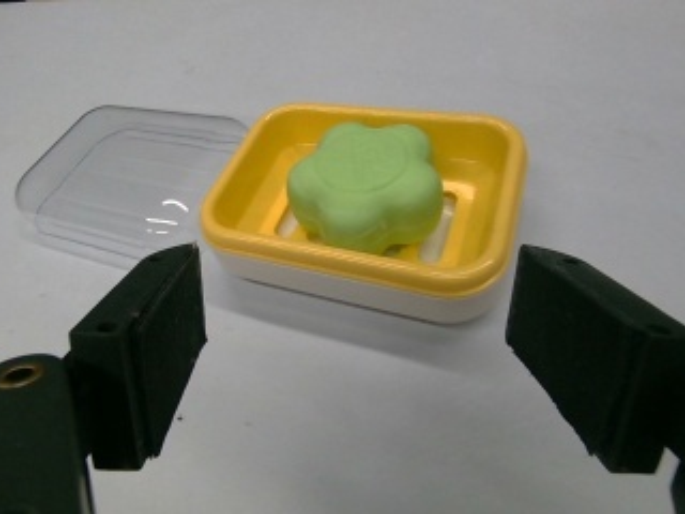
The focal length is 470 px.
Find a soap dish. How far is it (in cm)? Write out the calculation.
Location: (257, 236)
Endpoints: (220, 176), (515, 228)
Size in pixels = √((515 − 220)² + (228 − 176)²) = 300 px
Actual size ≈ 13.0 cm
Distance = focal length × actual size / size in pixels = 470 × 13.0 / 300 = 20.4 cm
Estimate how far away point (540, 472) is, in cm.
15.3
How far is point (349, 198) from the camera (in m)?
0.180
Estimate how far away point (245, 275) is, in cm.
21.1
